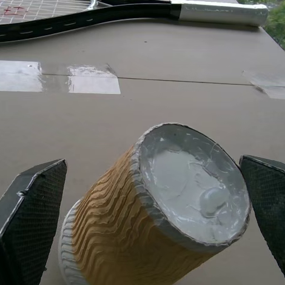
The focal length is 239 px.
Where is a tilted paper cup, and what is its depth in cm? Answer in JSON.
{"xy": [164, 219], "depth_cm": 7.2}
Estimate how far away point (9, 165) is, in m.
0.18
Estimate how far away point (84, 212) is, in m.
0.11
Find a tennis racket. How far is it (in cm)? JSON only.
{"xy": [122, 12], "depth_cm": 34.9}
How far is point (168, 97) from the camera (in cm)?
26.0
